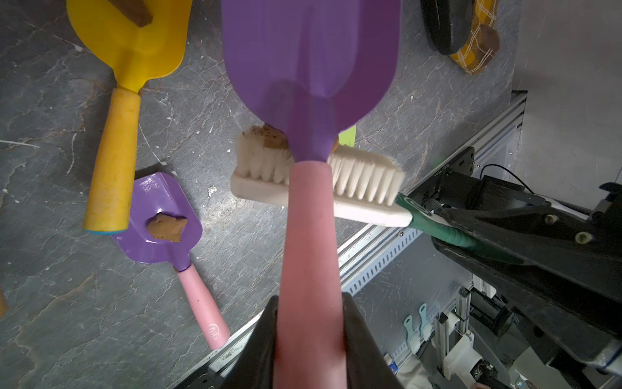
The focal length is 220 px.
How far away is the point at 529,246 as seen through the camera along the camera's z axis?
100mm

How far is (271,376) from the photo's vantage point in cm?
6.5

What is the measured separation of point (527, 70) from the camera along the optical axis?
19.17 inches

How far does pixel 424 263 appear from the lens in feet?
1.742

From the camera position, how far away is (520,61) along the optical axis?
1.595 ft

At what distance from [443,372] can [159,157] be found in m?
1.160

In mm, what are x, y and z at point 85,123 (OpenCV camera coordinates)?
(-180, -47, 174)

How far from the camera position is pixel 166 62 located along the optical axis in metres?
0.181

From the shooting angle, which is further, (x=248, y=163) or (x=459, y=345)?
(x=459, y=345)

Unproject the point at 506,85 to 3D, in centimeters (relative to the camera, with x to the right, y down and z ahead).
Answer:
(41.8, -20.1, 46.1)

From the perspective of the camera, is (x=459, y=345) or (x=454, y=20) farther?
(x=459, y=345)

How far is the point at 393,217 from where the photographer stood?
0.099m

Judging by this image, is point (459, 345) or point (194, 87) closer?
point (194, 87)

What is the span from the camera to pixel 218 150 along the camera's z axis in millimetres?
227

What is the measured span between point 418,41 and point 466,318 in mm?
870

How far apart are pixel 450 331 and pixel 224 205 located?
34.64 inches

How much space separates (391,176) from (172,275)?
0.262 metres

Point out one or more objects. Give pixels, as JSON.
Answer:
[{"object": "purple-bladed hand trowel", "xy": [309, 61]}]
